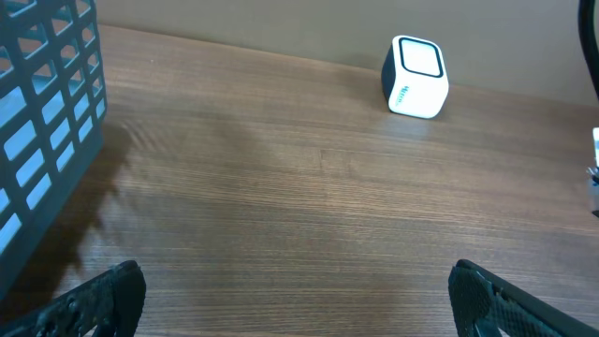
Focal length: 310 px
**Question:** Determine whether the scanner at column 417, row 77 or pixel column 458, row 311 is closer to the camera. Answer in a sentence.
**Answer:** Pixel column 458, row 311 is the nearer one.

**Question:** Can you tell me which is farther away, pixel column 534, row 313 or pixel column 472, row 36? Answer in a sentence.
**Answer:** That would be pixel column 472, row 36.

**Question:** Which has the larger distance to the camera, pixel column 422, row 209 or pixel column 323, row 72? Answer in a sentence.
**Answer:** I'd go with pixel column 323, row 72.

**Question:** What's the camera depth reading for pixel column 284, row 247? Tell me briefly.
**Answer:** 0.271 metres, roughly.

